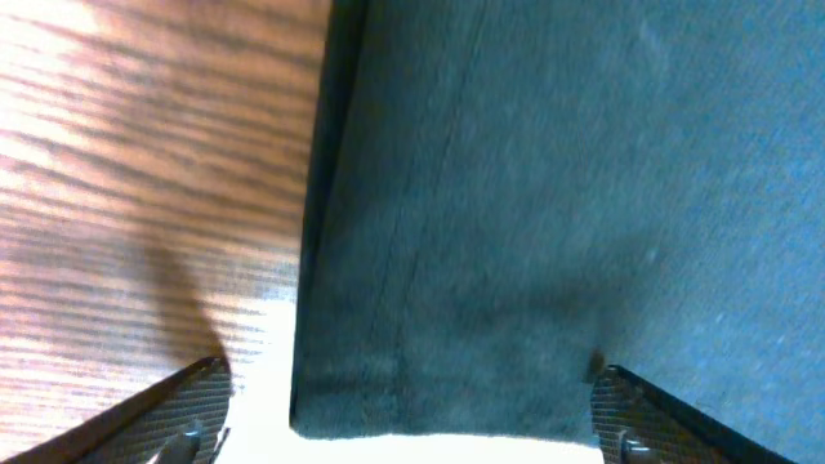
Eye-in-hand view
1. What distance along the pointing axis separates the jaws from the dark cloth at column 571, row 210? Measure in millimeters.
12 millimeters
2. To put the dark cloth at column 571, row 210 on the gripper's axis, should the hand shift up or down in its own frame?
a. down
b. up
b.
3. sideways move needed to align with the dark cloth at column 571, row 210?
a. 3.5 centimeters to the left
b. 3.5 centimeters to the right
b.
